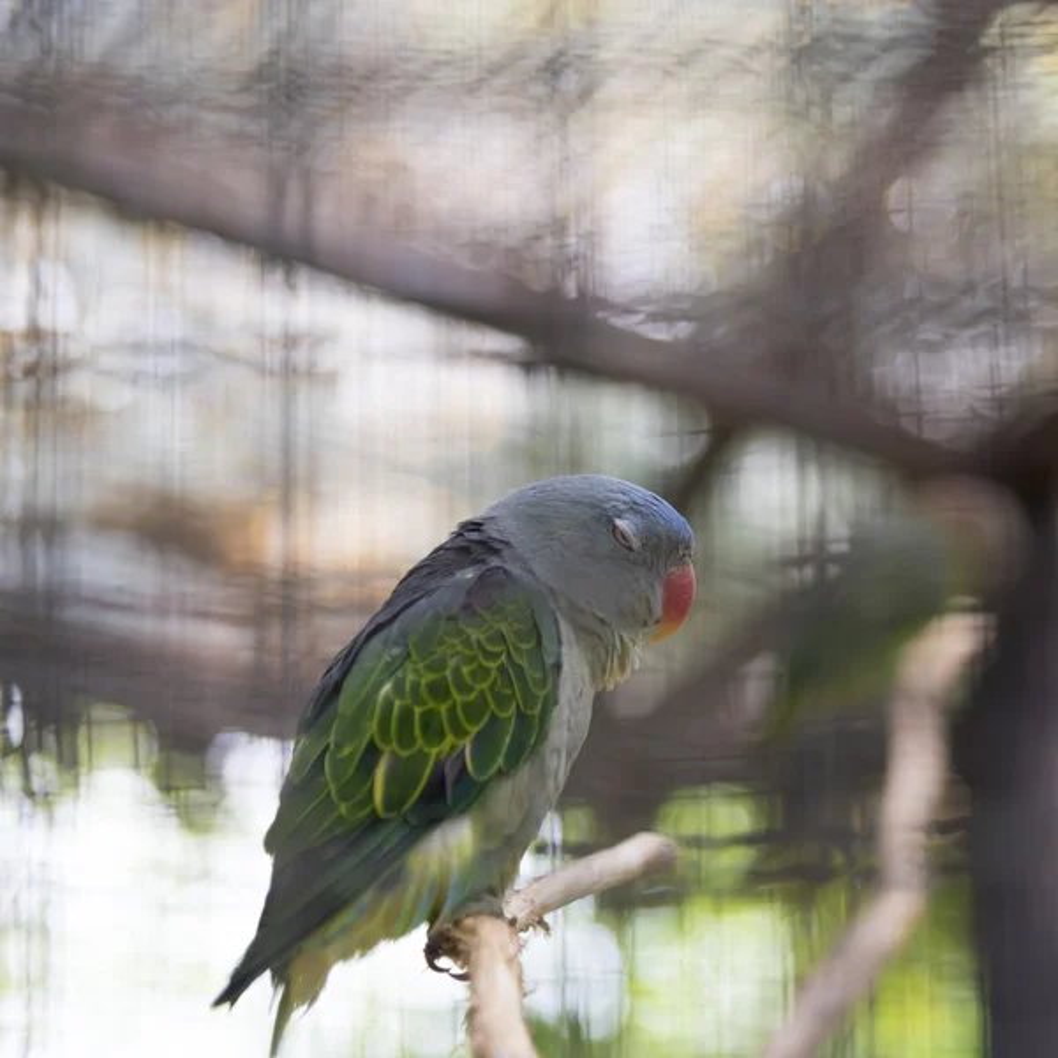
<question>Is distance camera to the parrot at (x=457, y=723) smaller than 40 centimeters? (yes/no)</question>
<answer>No</answer>
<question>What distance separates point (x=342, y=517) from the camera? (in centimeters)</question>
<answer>75.7</answer>
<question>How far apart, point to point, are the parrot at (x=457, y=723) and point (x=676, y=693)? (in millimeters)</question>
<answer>180</answer>
